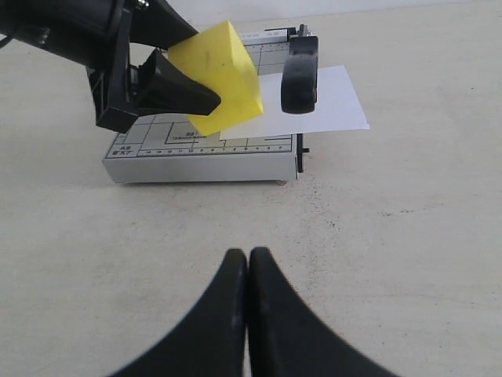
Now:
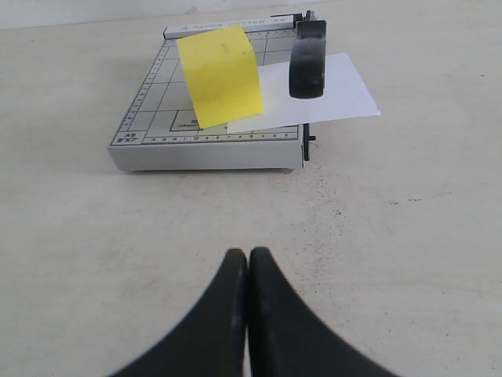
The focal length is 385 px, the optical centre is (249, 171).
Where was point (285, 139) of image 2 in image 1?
[279, 151]
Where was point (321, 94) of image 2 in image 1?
[312, 109]
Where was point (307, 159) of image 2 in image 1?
[300, 170]
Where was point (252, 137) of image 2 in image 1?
[246, 150]
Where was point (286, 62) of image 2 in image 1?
[279, 75]
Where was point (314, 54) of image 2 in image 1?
[306, 70]
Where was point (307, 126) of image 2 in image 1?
[300, 137]
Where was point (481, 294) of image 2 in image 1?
[474, 305]
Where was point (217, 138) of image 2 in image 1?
[212, 151]
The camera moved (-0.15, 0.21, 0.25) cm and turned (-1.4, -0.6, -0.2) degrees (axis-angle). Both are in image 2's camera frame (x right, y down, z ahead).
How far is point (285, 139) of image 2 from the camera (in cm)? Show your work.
Same point in image 1: (279, 151)
Lens distortion: small
With the camera's turn undone = (279, 151) rotated by (1.4, 0.6, 0.2) degrees = (283, 142)
Parallax in y = 142 - 139 = 3 px, too small to triangulate
Depth by eye ~ 32.4 cm
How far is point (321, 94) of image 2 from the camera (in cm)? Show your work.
Same point in image 1: (312, 109)
Lens distortion: small
With the camera's turn undone = (312, 109) rotated by (1.4, 0.6, 0.2) degrees = (317, 99)
Parallax in y = 99 - 94 = 5 px, too small to triangulate
Depth by eye ~ 19.4 cm
